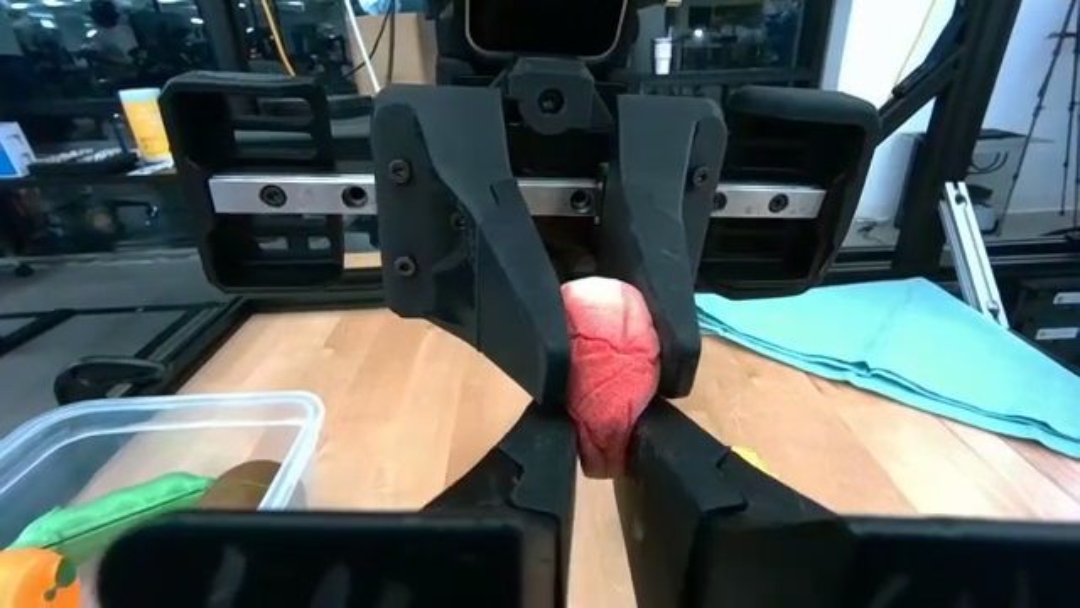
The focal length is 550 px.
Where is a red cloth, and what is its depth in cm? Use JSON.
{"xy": [613, 335], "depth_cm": 9.2}
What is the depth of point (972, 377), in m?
0.41
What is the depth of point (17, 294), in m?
2.65
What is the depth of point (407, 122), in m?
0.12
